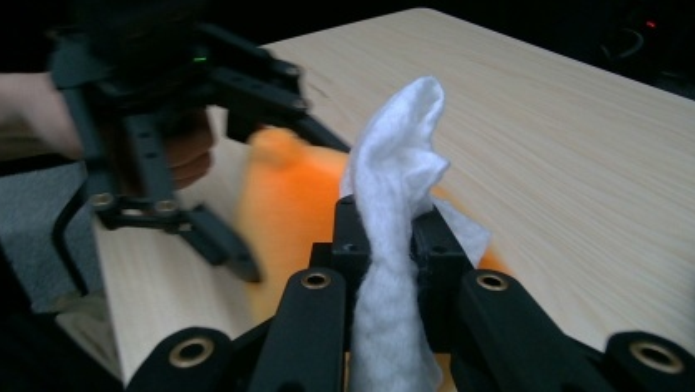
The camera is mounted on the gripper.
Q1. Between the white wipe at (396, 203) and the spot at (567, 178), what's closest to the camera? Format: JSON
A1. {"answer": "white wipe at (396, 203)"}

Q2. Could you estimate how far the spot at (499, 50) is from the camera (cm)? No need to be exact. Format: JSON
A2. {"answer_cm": 53}

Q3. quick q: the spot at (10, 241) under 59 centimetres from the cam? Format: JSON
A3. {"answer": false}

